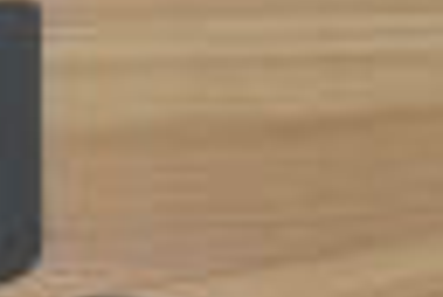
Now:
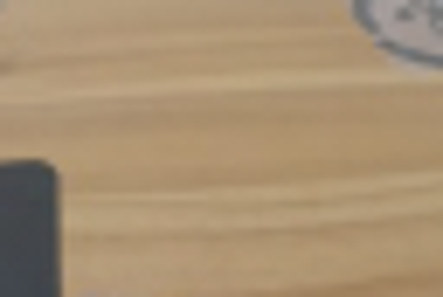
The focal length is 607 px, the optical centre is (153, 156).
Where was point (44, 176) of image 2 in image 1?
[27, 10]
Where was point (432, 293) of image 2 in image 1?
out of view
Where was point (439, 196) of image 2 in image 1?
out of view
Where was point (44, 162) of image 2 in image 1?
out of view
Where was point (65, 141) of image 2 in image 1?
out of view
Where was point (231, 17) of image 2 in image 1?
out of view
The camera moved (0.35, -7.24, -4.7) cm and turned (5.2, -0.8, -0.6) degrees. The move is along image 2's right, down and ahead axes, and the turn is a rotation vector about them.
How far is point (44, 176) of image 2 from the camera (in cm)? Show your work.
Match in image 1: (27, 10)
Lens distortion: too large to triangulate
Estimated depth ≈ 42.4 cm
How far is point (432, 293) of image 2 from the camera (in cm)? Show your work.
Match in image 1: out of view, so can't triangulate
Estimated depth ≈ 34.6 cm
